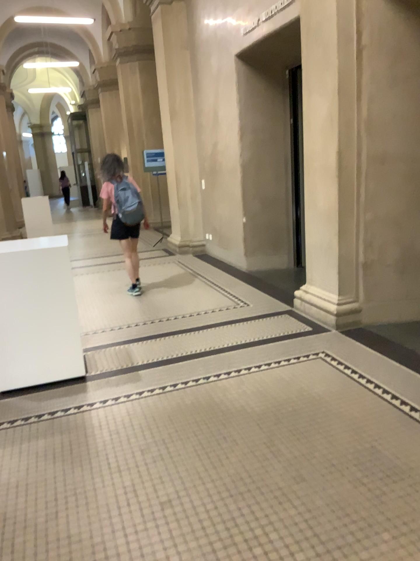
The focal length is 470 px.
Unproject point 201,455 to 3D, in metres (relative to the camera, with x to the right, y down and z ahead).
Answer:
(-0.04, 0.93, 2.39)

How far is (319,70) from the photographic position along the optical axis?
382cm

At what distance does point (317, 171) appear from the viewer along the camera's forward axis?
4.12 metres

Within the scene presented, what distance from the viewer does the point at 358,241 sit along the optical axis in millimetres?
4004

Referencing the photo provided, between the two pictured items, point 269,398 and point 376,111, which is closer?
point 269,398

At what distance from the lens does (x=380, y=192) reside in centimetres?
388

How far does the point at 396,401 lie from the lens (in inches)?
110

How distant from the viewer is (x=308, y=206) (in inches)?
172

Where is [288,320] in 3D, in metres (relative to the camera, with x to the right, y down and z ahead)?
(0.74, 0.42, 4.30)

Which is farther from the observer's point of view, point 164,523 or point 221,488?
point 221,488

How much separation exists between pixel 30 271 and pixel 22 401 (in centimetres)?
86

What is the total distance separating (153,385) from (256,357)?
833mm

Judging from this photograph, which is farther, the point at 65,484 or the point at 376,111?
the point at 376,111

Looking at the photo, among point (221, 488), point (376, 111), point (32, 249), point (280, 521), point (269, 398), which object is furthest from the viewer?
point (376, 111)

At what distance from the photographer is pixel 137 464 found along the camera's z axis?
2.36m

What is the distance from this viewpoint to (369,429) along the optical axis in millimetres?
2510

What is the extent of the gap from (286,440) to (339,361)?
3.47 ft

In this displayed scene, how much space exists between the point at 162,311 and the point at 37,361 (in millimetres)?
1684

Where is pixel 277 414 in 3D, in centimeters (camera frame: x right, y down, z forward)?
(40, 82, 273)

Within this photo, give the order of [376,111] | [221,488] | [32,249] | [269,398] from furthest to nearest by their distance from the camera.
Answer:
[376,111] → [32,249] → [269,398] → [221,488]

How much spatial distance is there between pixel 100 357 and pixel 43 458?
1304mm

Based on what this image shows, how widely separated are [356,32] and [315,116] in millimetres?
683

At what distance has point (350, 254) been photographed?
4.03m
